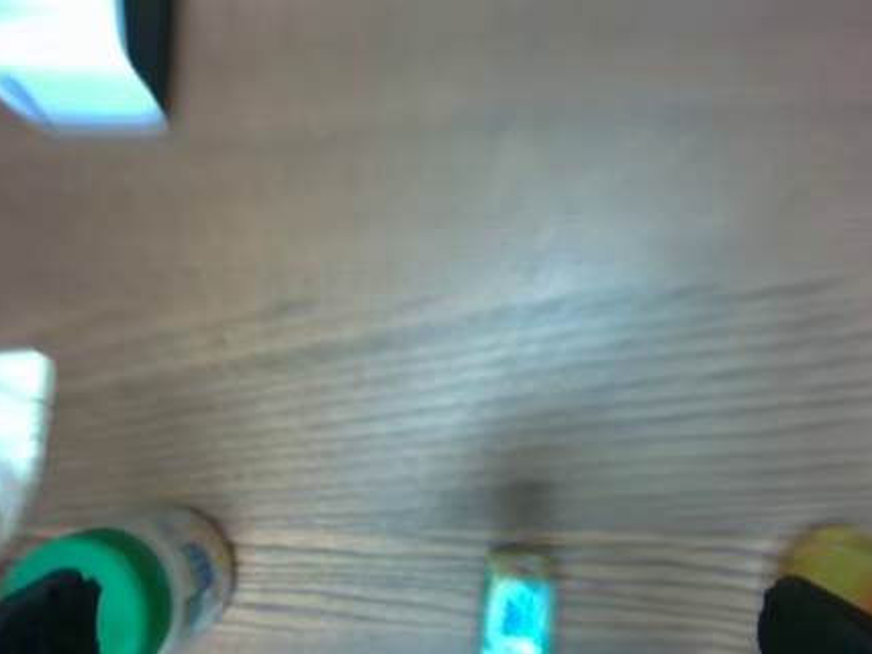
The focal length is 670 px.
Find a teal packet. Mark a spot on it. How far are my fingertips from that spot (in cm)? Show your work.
Where the fingertips would meet: pixel (443, 608), depth ≈ 9.5 cm
Teal packet: pixel (521, 591), depth ≈ 27.5 cm
Forward = object depth − fingertip depth = 27.5 − 9.5 = 18.0 cm
Right of the fingertips ≈ 3.2 cm
Down from the fingertips ≈ 5.9 cm
Total distance = √(forward² + right² + down²) = √(18.0² + 3.2² + 5.9²) = 19.2 cm
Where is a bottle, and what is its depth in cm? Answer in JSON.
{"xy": [158, 554], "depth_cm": 28.5}
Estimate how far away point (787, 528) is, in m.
0.310
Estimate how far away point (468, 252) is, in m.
0.337
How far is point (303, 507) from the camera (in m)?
0.341
